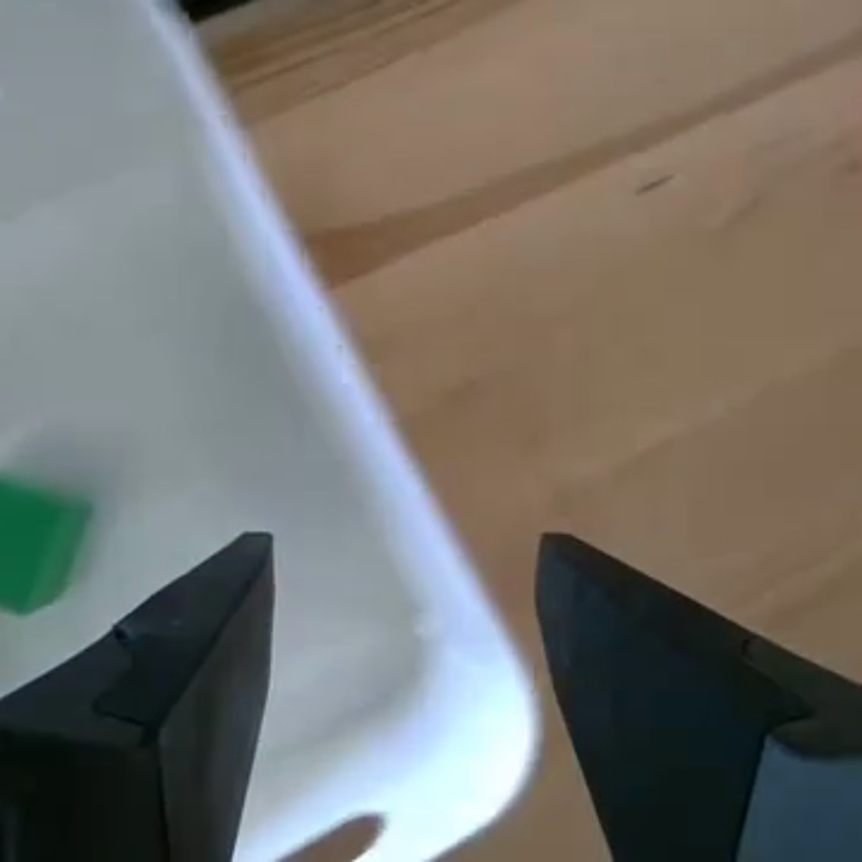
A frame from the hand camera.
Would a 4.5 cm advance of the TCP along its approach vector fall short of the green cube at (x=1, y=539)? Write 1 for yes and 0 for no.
1
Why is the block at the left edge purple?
The block at the left edge is actually green, not purple.
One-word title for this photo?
Gripper
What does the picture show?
A gripper's two dark fingers are above a wooden surface and a white tray with a green block in it.
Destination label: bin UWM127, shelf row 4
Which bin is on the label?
The label gives bin UWM127.
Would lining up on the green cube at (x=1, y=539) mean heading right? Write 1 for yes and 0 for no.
0
